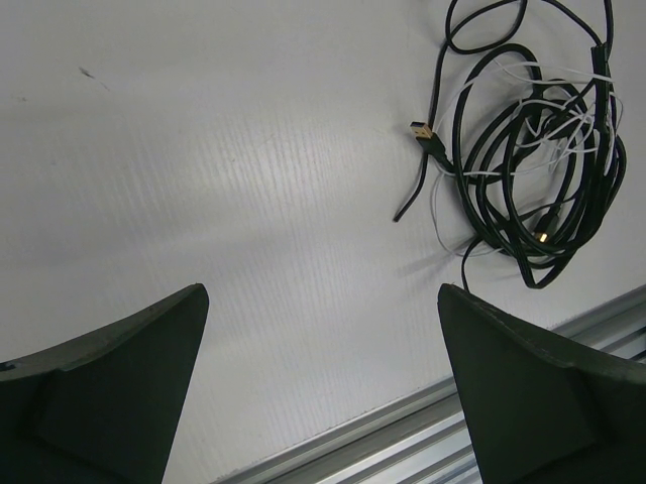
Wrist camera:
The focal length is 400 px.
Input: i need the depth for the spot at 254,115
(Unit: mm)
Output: The spot at 254,115 appears at a camera distance of 243 millimetres.
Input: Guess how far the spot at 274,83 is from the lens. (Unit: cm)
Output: In camera coordinates, the spot at 274,83 has a depth of 24.4 centimetres.
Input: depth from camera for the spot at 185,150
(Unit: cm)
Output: The spot at 185,150 sits 23.2 centimetres from the camera.
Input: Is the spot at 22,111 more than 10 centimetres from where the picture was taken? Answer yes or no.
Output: yes
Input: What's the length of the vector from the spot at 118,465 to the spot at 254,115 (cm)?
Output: As the crow flies, the spot at 118,465 to the spot at 254,115 is 20.3 centimetres.
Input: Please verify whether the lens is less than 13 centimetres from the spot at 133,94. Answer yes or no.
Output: no
